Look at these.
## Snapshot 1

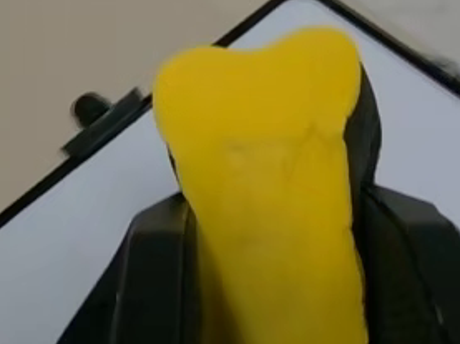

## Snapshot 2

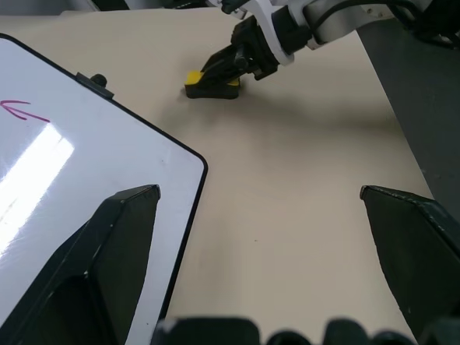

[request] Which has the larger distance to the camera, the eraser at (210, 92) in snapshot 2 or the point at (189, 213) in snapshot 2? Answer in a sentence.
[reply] The eraser at (210, 92) in snapshot 2 is the more distant one.
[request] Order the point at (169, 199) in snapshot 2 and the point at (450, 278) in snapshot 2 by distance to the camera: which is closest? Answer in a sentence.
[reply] The point at (450, 278) in snapshot 2 sits closer.
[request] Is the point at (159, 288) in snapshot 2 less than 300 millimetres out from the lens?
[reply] Yes
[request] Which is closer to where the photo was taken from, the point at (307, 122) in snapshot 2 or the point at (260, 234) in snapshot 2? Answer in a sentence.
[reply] The point at (260, 234) in snapshot 2 is closer to the camera.
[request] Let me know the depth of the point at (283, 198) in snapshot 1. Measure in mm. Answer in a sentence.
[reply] It's about 87 millimetres away.
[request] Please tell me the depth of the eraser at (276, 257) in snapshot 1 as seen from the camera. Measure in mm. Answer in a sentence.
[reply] That's 86 millimetres.
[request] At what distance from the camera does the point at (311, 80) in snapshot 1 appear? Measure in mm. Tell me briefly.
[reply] Maybe 92 millimetres.
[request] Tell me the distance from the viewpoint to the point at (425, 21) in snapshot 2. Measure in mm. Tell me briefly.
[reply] 261 millimetres from the camera.
